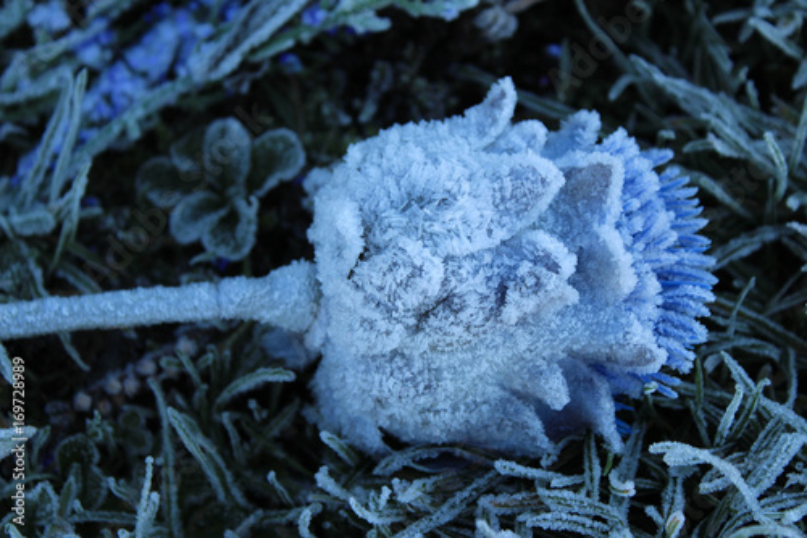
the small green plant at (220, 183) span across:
0.027 meters.
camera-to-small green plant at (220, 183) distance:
0.208 meters.
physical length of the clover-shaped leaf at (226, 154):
0.013 meters.
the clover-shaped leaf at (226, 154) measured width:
0.008 meters.
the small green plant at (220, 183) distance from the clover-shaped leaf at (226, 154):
0.005 meters.
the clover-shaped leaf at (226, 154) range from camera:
0.208 meters.
